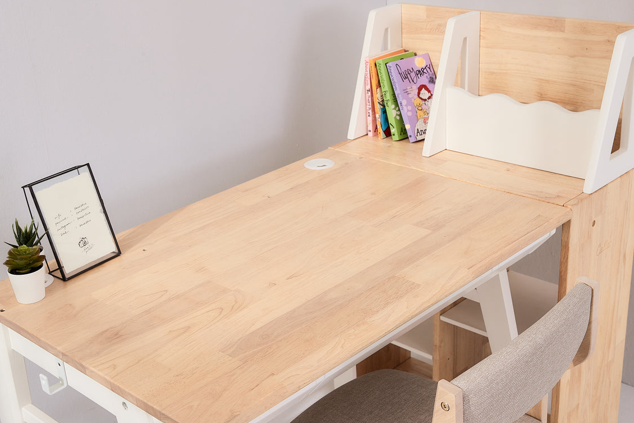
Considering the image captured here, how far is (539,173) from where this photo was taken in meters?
1.76

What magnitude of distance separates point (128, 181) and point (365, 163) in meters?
0.66

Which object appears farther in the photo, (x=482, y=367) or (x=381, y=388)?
(x=381, y=388)

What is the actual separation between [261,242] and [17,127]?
0.71m

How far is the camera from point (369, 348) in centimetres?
116

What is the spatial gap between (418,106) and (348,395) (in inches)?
32.9

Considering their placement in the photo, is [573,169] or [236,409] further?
[573,169]

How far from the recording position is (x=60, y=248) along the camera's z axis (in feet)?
4.38

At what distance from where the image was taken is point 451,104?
189 centimetres

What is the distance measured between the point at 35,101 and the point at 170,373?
95 cm

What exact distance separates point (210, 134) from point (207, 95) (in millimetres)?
121

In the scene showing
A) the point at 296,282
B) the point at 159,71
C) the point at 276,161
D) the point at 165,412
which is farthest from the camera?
the point at 276,161

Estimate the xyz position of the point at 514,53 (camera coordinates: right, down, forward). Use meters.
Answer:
(0.51, -0.41, 1.88)

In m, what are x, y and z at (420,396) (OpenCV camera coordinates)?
(0.22, 0.39, 1.54)

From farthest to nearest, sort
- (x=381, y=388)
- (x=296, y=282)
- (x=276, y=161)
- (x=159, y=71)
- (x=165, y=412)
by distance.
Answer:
(x=276, y=161) → (x=159, y=71) → (x=381, y=388) → (x=296, y=282) → (x=165, y=412)

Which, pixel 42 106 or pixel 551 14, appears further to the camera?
pixel 551 14

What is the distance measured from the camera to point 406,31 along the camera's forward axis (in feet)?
6.86

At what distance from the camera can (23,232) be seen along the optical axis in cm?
128

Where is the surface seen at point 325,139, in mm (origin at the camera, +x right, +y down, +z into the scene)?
(29, -256, 2585)

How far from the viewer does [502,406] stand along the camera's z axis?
1026mm

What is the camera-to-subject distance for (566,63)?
1.80 m

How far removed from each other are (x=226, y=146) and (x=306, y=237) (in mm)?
831

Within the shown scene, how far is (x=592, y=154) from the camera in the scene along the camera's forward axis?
160 cm
